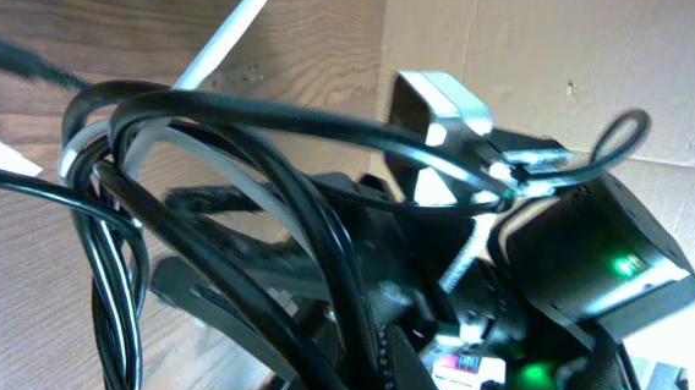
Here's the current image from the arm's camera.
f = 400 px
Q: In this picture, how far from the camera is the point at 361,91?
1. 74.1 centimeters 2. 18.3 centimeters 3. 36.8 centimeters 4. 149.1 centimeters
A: 1
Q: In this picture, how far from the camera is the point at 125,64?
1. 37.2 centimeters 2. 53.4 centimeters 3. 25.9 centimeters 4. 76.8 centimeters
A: 3
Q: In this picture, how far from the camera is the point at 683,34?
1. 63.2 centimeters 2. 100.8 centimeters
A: 1
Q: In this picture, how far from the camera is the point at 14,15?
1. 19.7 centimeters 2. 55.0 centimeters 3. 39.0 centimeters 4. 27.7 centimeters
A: 1
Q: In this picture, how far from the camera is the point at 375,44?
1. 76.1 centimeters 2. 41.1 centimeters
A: 1
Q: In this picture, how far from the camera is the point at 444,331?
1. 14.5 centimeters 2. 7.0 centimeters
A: 1
